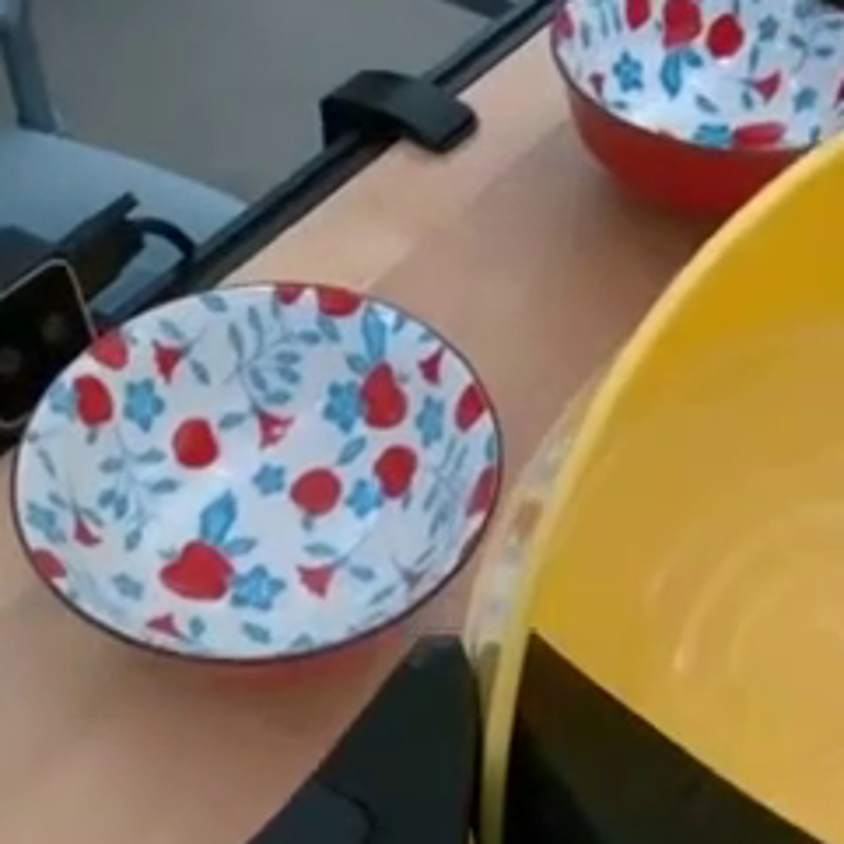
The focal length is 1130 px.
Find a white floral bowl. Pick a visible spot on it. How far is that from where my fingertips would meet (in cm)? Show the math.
Where the fingertips would meet: pixel (460, 676), depth ~ 10.9 cm
White floral bowl: pixel (257, 471), depth ~ 32.7 cm
Forward = object depth - fingertip depth = 32.7 - 10.9 = 21.8 cm
Right of the fingertips ~ -3.7 cm
Down from the fingertips ~ -2.2 cm
Total distance = sqrt(forward**2 + right**2 + down**2) = sqrt(21.8**2 + (-3.7)**2 + (-2.2)**2) = 22.2 cm
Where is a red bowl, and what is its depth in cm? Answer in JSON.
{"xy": [723, 71], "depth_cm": 42.6}
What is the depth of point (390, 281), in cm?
39.4
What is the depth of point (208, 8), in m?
2.28
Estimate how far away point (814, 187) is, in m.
0.10
